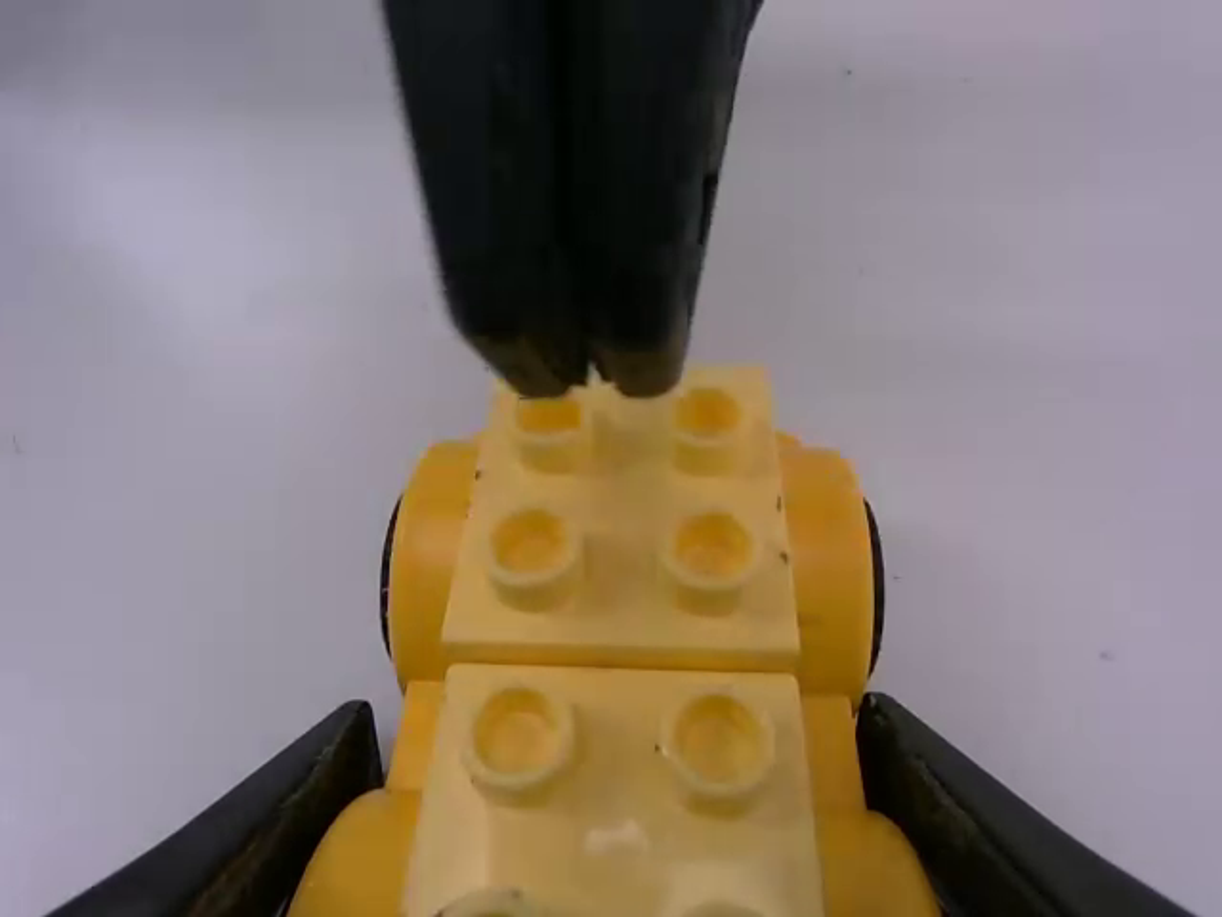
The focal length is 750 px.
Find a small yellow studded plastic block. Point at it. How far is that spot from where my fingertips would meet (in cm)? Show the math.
Where the fingertips would meet: pixel (618, 742), depth ≈ 9.5 cm
Small yellow studded plastic block: pixel (592, 791), depth ≈ 5.6 cm
Ahead = object depth - fingertip depth = 5.6 - 9.5 = -3.9 cm
Right of the fingertips ≈ -0.2 cm
Down from the fingertips ≈ -1.0 cm
Total distance = sqrt(ahead^2 + right^2 + down^2) = sqrt((-3.9)^2 + (-0.2)^2 + (-1.0)^2) = 4.0 cm
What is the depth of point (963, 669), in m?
0.107
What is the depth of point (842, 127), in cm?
20.2
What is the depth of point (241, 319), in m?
0.160
